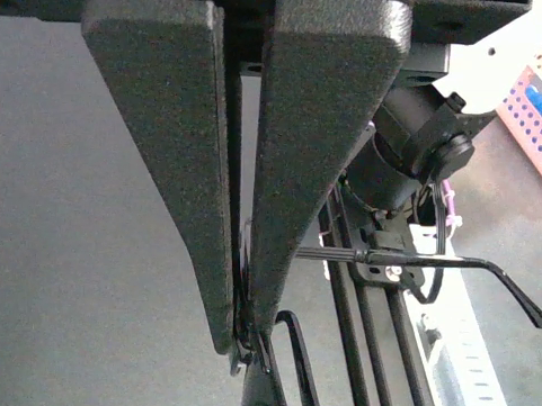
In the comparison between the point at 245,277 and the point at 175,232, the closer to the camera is the point at 245,277.
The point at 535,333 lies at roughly 45.8 centimetres from the camera.
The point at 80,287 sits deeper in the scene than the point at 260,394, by 20.8 centimetres.
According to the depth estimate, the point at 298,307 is 37.5 centimetres from the camera.
